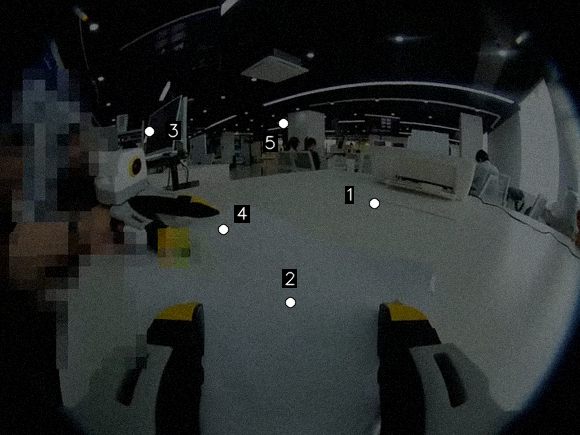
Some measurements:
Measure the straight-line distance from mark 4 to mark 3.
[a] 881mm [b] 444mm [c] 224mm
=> [a] 881mm
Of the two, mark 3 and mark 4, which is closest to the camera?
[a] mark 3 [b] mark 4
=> [b] mark 4
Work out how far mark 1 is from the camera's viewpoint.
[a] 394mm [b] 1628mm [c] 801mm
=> [a] 394mm
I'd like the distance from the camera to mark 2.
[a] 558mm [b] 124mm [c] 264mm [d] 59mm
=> [b] 124mm
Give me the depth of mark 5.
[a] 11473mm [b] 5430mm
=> [b] 5430mm
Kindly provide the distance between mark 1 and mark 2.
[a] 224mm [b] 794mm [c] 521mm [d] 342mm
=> [d] 342mm
